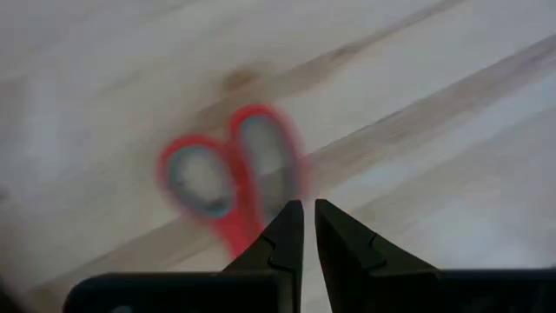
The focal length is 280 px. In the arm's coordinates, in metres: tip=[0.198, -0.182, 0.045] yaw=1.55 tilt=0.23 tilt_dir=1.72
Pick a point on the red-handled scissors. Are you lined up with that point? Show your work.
Red-handled scissors: at (228, 174)
Going straight down, the gripper lands at: (277, 165)
Error right in the picture ≈ -0.028 m
Error up in the picture ≈ -0.003 m
Picture right, in the arm's axes = (cos(yaw), sin(yaw)) = (cos(1.55), sin(1.55)) = (0.021, 1.000)
Picture up, in the arm's axes = (-sin(yaw), cos(yaw)) = (-1.000, 0.021)
Move = error right · picture right + error up · picture up = -0.028 · (0.021, 1.000) + (-0.003) · (-1.000, 0.021) = (0.002, -0.028) m
Target = tip + move = (0.198, -0.182) + (0.002, -0.028) = (0.200, -0.210) m
Distance to move = √(0.002² + (-0.028)²) = 0.028 m
Lined up (within 0.02 m)? 0.028 ≥ 0.02, so no
